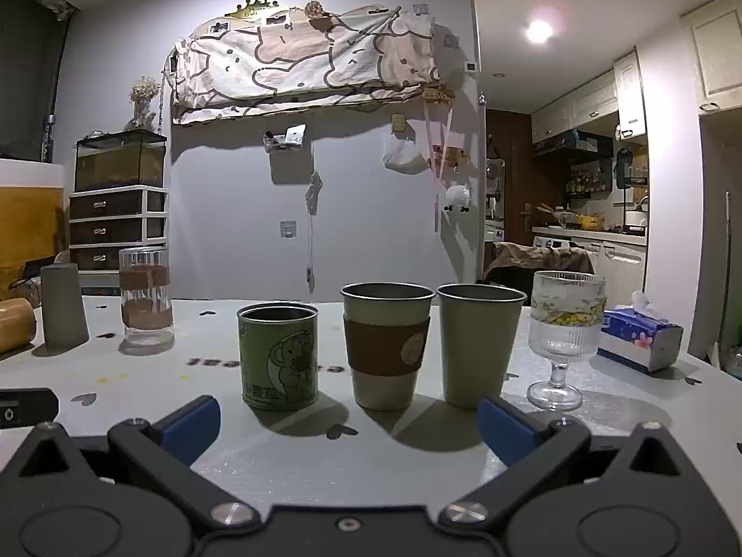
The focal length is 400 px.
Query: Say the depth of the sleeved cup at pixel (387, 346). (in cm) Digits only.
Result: 32.1
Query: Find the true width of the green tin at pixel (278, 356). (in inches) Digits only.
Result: 2.7
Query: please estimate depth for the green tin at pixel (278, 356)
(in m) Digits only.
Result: 0.327
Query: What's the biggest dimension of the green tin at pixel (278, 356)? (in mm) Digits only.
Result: 103
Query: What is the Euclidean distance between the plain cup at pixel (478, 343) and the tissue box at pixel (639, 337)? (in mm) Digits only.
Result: 254
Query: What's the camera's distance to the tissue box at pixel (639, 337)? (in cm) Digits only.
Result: 39.5
